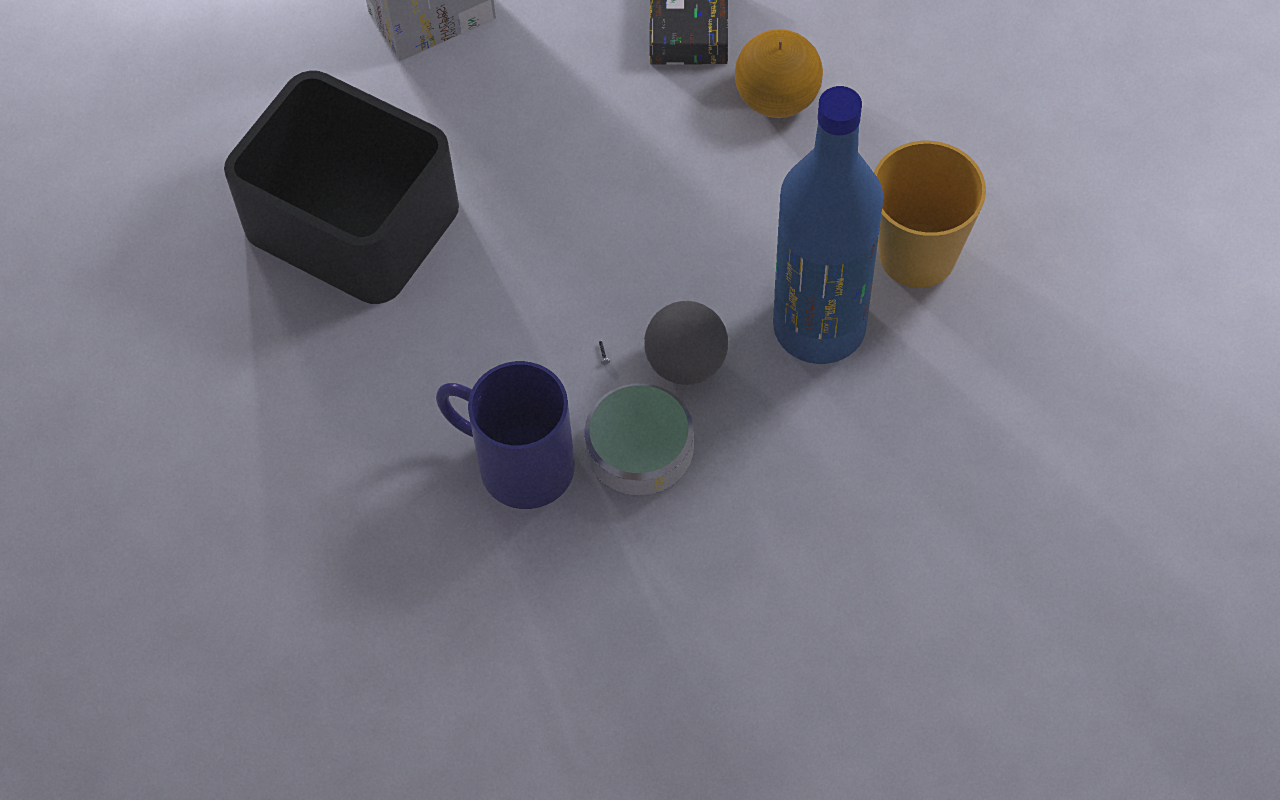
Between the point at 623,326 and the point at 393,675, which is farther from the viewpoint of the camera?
the point at 623,326

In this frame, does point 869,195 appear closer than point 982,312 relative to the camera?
Yes

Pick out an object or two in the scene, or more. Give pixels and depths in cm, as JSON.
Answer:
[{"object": "ball", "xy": [686, 342], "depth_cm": 171.6}, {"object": "cup", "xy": [926, 203], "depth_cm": 181.1}]

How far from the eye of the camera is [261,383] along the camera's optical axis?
1780 mm

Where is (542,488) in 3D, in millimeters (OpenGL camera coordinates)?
(-75, -68, -1695)

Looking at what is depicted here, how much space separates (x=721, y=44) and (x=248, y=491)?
557 mm

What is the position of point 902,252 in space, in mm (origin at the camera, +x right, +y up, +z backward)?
(209, 117, -1754)

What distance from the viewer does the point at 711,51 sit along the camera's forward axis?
1903 mm

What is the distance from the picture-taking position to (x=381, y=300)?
1809 mm

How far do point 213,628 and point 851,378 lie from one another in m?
0.537

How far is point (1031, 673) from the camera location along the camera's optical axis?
5.399ft

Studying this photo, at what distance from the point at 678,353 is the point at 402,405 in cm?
22.9

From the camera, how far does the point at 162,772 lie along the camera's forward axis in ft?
5.333

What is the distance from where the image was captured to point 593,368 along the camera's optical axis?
177.9cm

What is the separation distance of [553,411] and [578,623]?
0.166 meters

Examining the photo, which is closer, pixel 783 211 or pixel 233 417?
pixel 783 211

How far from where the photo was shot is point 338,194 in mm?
1861

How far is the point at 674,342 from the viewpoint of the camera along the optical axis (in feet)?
5.635
